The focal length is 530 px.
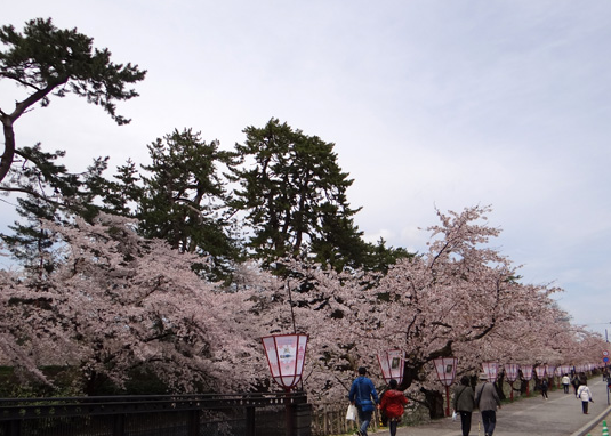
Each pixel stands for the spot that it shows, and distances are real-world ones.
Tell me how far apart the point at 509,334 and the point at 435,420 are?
4.21 metres

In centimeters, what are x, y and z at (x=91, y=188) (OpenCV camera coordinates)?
(-927, -126, 2293)

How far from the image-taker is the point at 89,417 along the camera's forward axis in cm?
821

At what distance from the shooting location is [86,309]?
17.9 meters

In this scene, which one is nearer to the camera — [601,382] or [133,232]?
[133,232]

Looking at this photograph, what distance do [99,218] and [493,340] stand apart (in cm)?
1763

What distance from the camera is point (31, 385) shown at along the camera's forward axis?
61.1 ft

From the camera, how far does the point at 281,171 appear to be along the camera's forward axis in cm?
3963

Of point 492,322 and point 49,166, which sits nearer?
point 492,322

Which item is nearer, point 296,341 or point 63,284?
point 296,341

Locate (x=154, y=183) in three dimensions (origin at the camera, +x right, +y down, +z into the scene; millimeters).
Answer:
(-9713, -2238, 34064)

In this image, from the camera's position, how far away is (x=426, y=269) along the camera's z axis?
1866 centimetres

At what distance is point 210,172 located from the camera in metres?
35.8

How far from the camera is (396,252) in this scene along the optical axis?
1703 inches

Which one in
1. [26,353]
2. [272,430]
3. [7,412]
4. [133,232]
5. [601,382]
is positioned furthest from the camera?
[601,382]

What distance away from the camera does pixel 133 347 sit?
57.6 feet

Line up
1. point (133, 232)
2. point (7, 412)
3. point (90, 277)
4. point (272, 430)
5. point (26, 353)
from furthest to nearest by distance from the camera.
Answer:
point (133, 232)
point (90, 277)
point (26, 353)
point (272, 430)
point (7, 412)

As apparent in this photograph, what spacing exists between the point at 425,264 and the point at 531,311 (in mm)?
3808

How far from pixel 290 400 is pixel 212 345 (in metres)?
8.07

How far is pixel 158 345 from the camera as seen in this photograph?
1933cm

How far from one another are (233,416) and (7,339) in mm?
8997

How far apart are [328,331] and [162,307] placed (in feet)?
21.5

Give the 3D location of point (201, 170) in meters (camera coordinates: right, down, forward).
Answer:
(-6.82, -3.10, 34.73)
